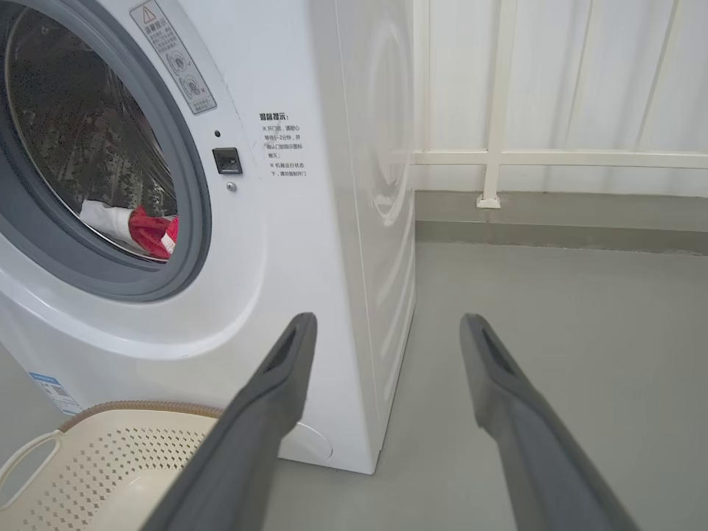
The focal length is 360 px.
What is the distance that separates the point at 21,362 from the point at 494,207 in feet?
3.559

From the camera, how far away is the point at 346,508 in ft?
1.532

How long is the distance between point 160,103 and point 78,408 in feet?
1.899

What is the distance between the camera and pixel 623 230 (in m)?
0.884

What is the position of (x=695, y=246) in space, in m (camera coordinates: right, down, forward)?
(0.877, -0.048, 0.848)

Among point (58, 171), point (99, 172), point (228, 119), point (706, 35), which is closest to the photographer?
point (228, 119)

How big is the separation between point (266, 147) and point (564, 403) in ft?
1.915

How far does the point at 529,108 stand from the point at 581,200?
333 mm

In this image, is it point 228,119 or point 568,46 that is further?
point 568,46

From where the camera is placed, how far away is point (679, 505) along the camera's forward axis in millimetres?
405

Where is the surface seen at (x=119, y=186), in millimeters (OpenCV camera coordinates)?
(-368, -125, 578)

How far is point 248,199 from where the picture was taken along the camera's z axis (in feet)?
1.029

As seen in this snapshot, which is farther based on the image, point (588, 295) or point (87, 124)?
point (588, 295)

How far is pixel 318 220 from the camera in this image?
28.5cm

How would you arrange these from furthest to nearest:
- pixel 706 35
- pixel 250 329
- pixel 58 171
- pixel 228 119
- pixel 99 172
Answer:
1. pixel 706 35
2. pixel 99 172
3. pixel 58 171
4. pixel 250 329
5. pixel 228 119

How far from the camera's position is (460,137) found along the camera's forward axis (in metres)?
0.992

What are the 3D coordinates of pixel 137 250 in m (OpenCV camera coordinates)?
(-0.296, -0.021, 0.506)

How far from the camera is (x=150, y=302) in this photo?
0.434 m

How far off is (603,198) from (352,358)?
3.487ft

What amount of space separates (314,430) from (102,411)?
0.303 metres

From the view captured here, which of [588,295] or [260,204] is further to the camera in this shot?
[588,295]

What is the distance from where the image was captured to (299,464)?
52.6 centimetres

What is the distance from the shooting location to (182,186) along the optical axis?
1.055ft
